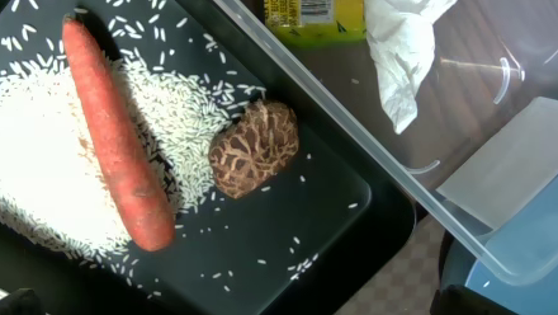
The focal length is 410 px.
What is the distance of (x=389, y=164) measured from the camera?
0.597 feet

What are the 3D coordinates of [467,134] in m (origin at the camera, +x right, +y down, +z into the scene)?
(0.132, -0.016, 0.304)

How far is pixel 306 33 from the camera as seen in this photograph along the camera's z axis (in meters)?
0.229

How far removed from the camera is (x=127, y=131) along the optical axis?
0.218 meters

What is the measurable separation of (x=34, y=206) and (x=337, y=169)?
0.639 ft

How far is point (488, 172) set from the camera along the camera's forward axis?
28.3 cm

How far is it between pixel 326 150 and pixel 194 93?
94mm

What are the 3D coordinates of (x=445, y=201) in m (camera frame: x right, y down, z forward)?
(0.114, 0.030, 0.296)

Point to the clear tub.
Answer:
(542, 125)

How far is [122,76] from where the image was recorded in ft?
0.743

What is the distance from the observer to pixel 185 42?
231 mm

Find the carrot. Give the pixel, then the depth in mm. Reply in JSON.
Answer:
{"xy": [117, 136], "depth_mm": 214}

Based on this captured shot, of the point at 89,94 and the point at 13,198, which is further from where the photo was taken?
the point at 13,198

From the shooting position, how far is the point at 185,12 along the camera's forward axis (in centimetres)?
22.6

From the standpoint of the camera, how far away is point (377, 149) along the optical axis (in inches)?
7.04

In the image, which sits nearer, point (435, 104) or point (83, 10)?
point (83, 10)

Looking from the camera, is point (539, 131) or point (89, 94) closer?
point (89, 94)

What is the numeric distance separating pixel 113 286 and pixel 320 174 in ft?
0.518

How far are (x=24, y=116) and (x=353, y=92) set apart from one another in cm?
19.7
